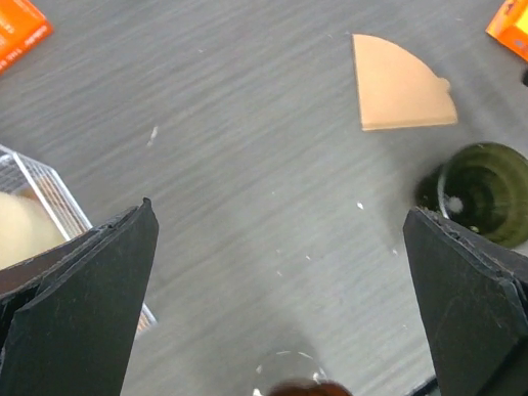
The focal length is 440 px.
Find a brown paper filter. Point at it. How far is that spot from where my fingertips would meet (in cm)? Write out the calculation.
Where the fingertips would meet: pixel (283, 215), depth ~ 14.9 cm
Brown paper filter: pixel (405, 100), depth ~ 51.9 cm
Forward = object depth - fingertip depth = 51.9 - 14.9 = 37.0 cm
Right of the fingertips ~ 13.6 cm
Down from the fingertips ~ -8.9 cm
Distance = sqrt(forward**2 + right**2 + down**2) = sqrt(37.0**2 + 13.6**2 + (-8.9)**2) = 40.4 cm
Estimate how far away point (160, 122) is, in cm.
49.2
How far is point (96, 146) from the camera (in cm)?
48.1
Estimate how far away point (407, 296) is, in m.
0.474
